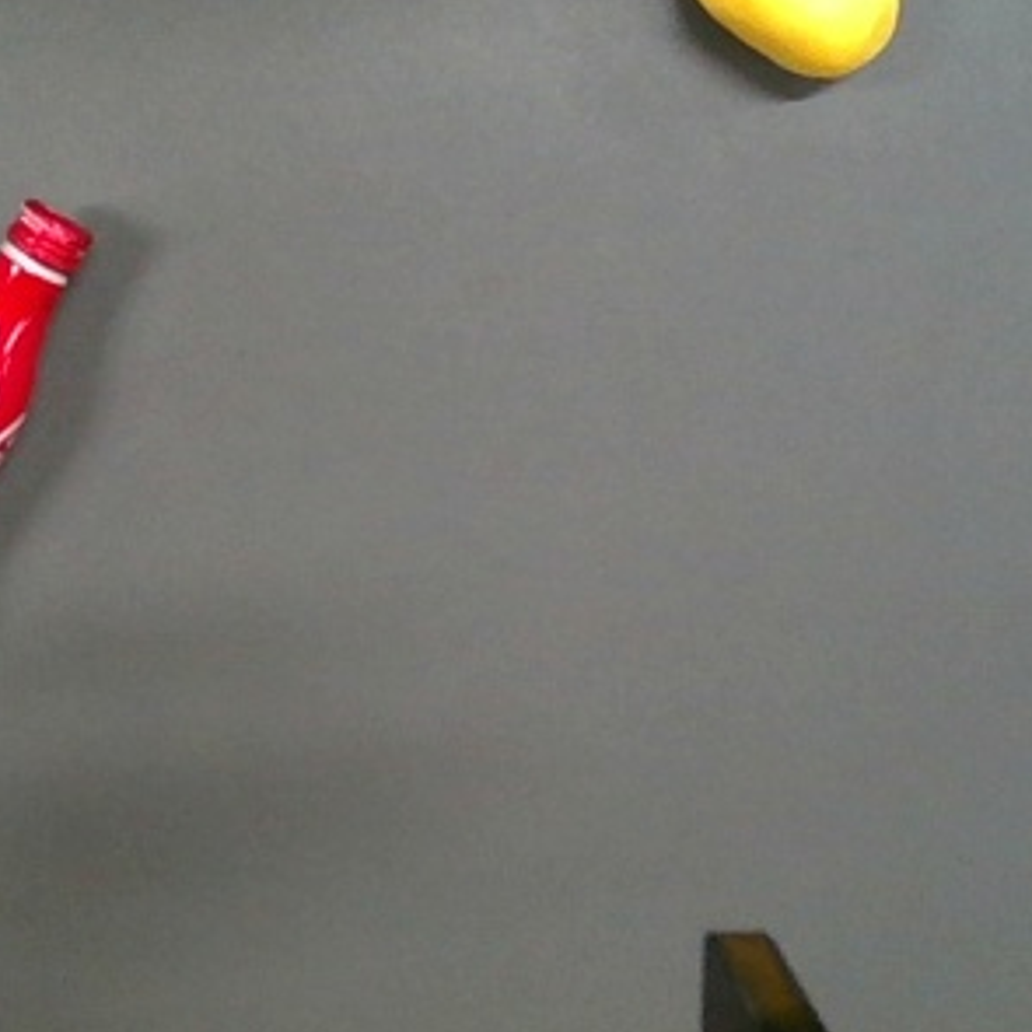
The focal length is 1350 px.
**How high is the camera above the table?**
The camera is at 21 inches.

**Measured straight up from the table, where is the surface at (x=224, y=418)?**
It's 0 inches up.

